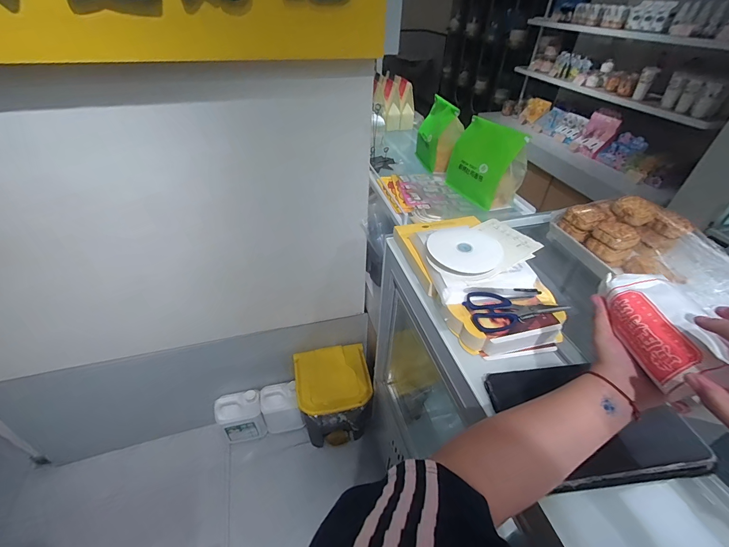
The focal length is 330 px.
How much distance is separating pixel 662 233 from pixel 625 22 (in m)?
1.017

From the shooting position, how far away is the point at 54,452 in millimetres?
1457

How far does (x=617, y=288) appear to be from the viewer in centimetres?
37.4

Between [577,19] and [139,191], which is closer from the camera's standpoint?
[139,191]

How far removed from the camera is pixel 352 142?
1.013 m

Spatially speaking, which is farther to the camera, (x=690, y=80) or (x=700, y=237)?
(x=690, y=80)

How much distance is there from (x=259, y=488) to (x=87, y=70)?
1421 millimetres

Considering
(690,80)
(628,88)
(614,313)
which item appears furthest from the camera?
(628,88)

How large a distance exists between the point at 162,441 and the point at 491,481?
176.3cm

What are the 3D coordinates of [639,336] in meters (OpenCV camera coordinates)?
(0.282, 0.064, 0.339)

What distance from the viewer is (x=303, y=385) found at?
122.7 centimetres

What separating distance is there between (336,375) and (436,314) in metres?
0.739

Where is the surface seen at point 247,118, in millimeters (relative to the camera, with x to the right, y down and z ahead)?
(-365, -482, 1032)

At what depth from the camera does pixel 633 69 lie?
1.182 m

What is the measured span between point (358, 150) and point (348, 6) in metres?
0.415

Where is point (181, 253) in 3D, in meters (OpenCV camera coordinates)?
(-0.689, -0.074, 1.249)

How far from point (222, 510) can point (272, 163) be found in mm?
1279

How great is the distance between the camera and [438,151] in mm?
1065

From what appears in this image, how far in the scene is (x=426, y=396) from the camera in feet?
3.428

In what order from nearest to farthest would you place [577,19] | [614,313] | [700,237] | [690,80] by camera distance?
[614,313] → [700,237] → [690,80] → [577,19]

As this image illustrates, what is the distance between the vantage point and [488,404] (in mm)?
479

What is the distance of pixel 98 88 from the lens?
2.374ft

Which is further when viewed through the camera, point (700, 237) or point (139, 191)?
point (139, 191)
